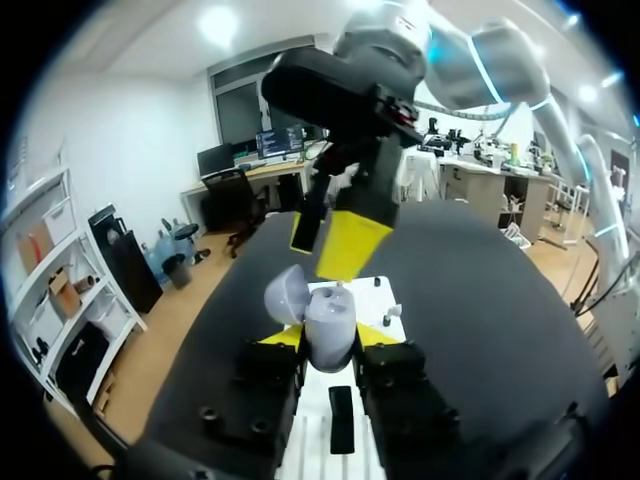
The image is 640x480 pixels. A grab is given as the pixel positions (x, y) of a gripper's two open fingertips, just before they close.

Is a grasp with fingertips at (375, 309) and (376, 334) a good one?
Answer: No

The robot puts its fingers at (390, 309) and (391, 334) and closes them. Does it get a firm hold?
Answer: Yes

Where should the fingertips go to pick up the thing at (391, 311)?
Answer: [[387, 305], [396, 338]]

